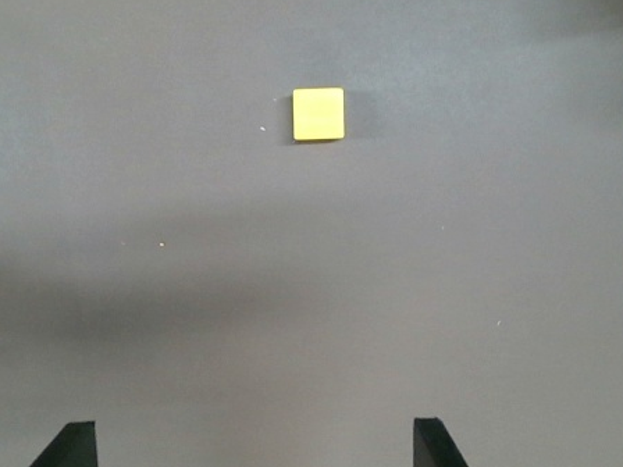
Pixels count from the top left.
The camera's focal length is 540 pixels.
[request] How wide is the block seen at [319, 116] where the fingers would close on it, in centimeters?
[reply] 5.4 centimeters
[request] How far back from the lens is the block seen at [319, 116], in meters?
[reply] 0.538 meters
